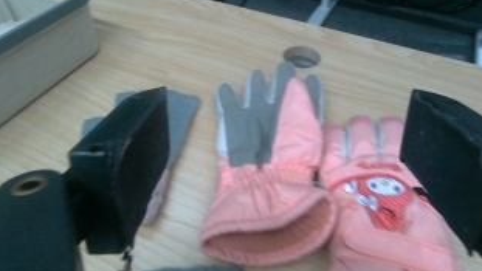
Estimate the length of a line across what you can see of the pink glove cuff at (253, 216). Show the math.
Real size ≈ 9.2 cm
Edges: (208, 216), (335, 216)
Size in pixels = 335 - 208 = 127 px
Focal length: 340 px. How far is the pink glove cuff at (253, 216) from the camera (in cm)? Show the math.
Depth = focal length × real size / size in pixels = 340 × 9.2 / 127 = 24.6 cm
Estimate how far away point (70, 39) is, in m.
0.39
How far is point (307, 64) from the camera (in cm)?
43.5
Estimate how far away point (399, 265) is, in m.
0.21
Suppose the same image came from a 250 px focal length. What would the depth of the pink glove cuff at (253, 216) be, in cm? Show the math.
Depth = focal length × real size / size in pixels = 250 × 9.2 / 127 = 18.1 cm
